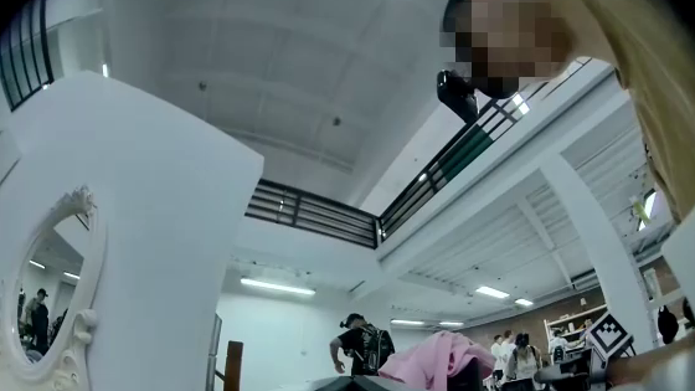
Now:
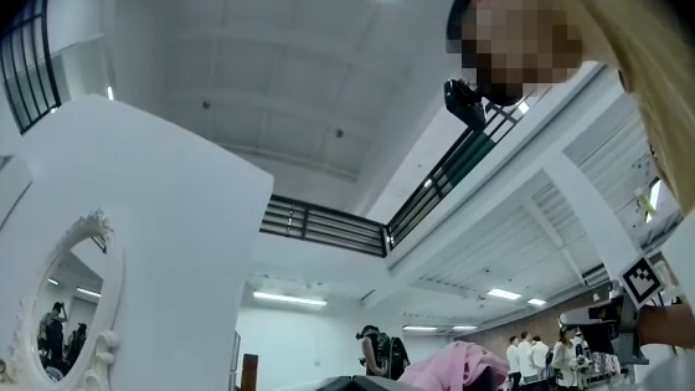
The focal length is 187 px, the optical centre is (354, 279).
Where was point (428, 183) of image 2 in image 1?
[423, 177]
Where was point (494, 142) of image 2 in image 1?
[492, 139]
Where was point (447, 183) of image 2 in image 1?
[442, 177]
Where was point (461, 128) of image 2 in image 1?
[459, 124]
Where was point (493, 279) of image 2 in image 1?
[482, 277]
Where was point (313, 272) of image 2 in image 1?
[302, 260]
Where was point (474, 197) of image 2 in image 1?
[468, 194]
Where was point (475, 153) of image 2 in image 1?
[472, 149]
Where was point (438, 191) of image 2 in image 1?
[433, 186]
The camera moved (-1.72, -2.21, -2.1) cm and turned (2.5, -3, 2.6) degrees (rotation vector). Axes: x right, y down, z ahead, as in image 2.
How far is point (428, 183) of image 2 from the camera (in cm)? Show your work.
In image 1: (423, 177)
Lens distortion: too large to triangulate
Estimated depth ≈ 272.6 cm
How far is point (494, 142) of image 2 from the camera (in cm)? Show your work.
In image 1: (492, 139)
Lens distortion: too large to triangulate
Estimated depth ≈ 166.1 cm
